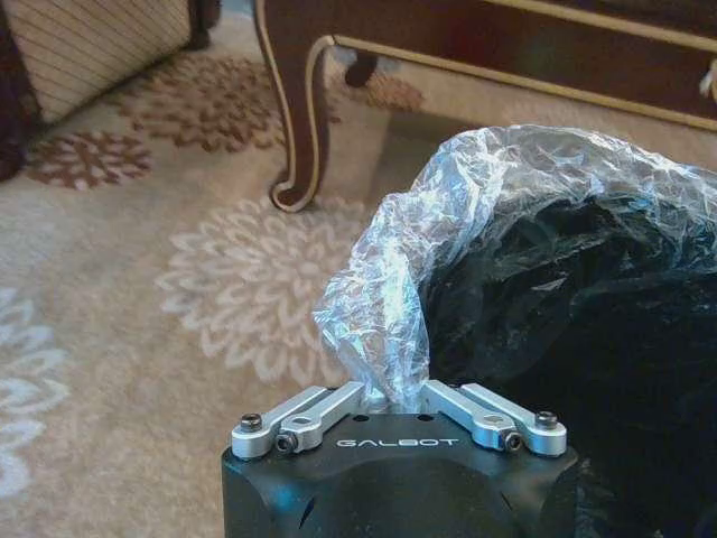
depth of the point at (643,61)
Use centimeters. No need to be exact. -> About 58cm.
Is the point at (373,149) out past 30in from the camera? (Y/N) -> Y
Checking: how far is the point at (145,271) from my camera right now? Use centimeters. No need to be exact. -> Approximately 67cm.
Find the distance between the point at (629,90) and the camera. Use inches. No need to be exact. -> That's 24in.
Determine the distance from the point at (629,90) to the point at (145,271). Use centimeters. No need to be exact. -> Around 75cm.
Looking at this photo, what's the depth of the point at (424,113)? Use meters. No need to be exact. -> Depth: 1.30m.
